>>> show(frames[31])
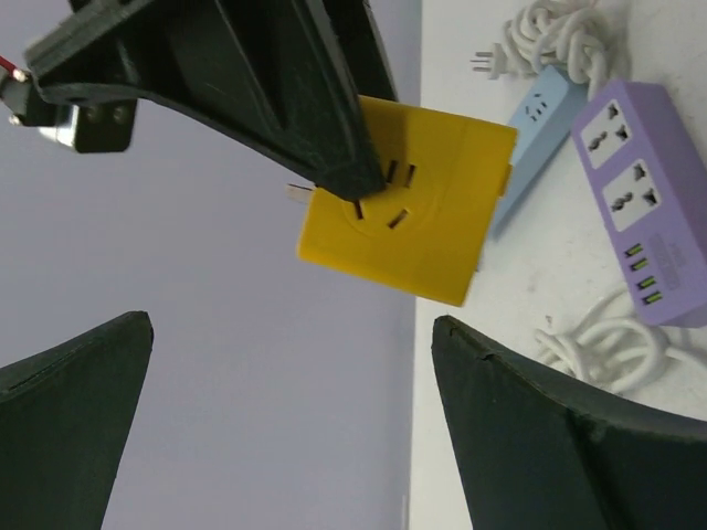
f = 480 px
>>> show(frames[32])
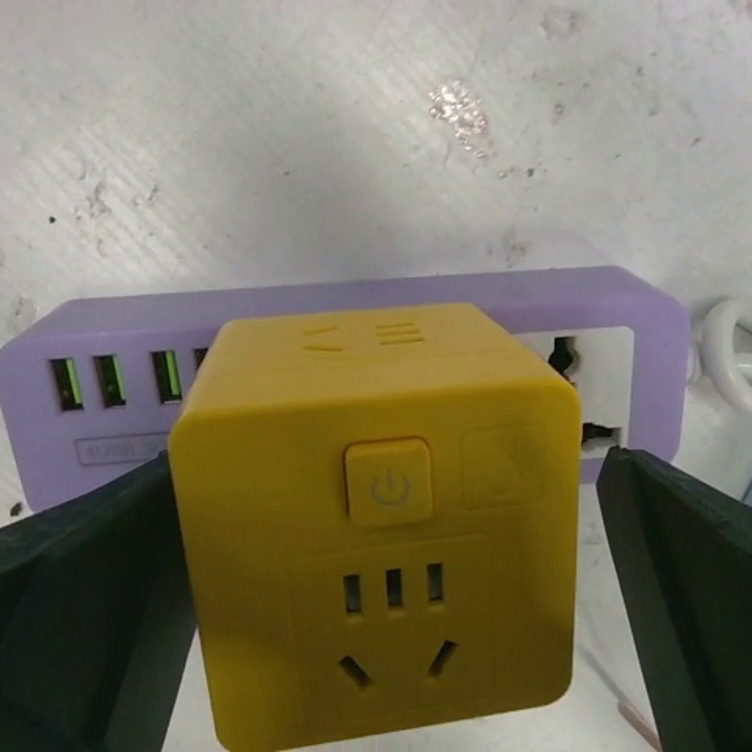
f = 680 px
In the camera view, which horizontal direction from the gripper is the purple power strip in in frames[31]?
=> right
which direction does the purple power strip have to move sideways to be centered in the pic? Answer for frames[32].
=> right
